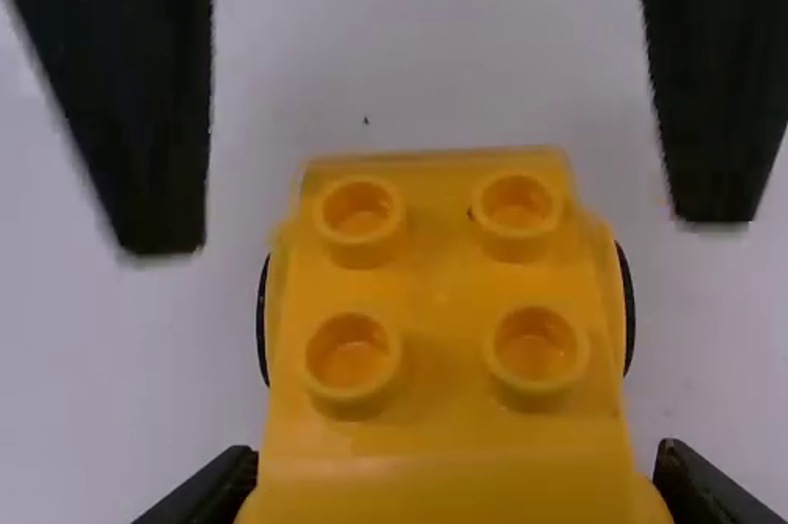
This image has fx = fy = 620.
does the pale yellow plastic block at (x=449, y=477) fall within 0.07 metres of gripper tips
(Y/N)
Y.
